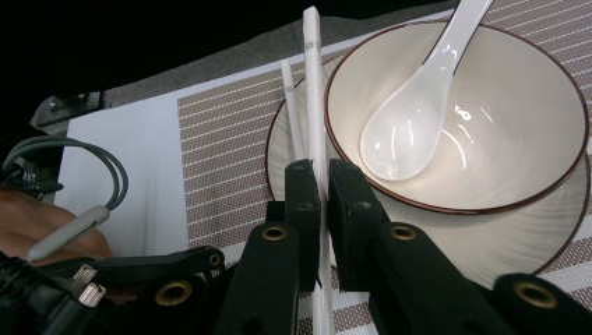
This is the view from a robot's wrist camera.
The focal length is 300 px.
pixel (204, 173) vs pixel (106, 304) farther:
pixel (204, 173)
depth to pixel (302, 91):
223 mm
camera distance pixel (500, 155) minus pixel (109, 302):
41 mm
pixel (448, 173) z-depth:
182 mm
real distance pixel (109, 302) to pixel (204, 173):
123 mm
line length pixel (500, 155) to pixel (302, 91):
132 mm
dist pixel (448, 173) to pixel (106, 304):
188 mm
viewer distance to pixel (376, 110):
191 mm
